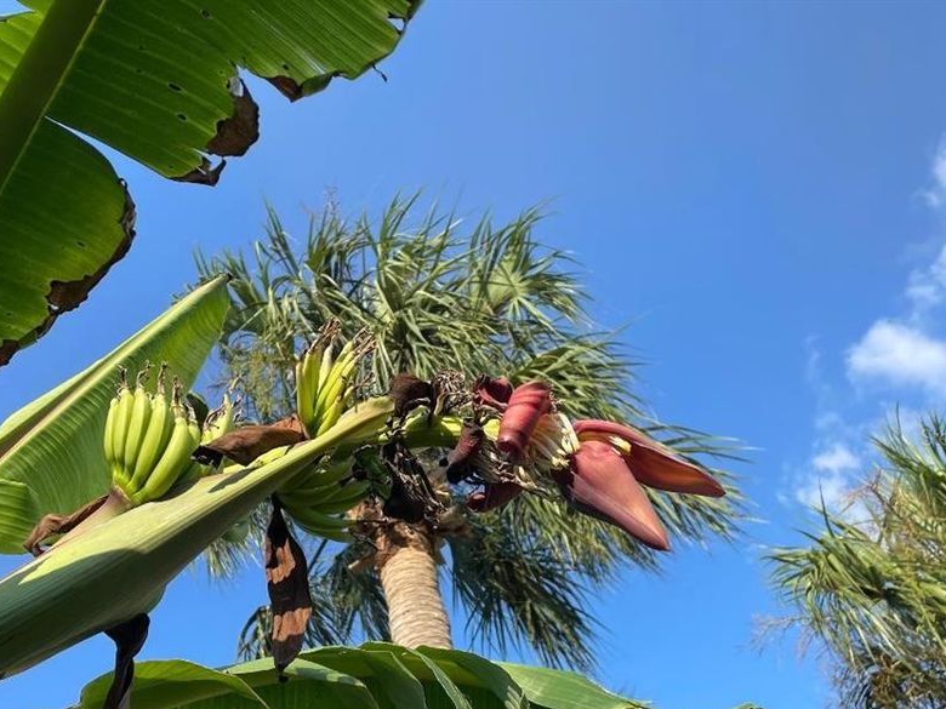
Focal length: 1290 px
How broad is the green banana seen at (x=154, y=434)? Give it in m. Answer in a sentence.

Width-wise, the green banana seen at (x=154, y=434) comes in at 0.03m.

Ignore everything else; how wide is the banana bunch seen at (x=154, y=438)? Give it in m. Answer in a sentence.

The width across the banana bunch seen at (x=154, y=438) works out to 0.16m.

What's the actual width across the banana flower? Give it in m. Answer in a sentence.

A grasp on the banana flower requires a jaw opening of about 0.10m.

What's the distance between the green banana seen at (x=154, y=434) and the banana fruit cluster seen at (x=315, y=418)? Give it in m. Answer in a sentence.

The 3D distance between the green banana seen at (x=154, y=434) and the banana fruit cluster seen at (x=315, y=418) comes to 0.21m.

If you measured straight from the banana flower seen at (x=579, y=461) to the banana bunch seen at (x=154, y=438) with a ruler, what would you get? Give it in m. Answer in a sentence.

The straight-line distance between the banana flower seen at (x=579, y=461) and the banana bunch seen at (x=154, y=438) is 0.53m.

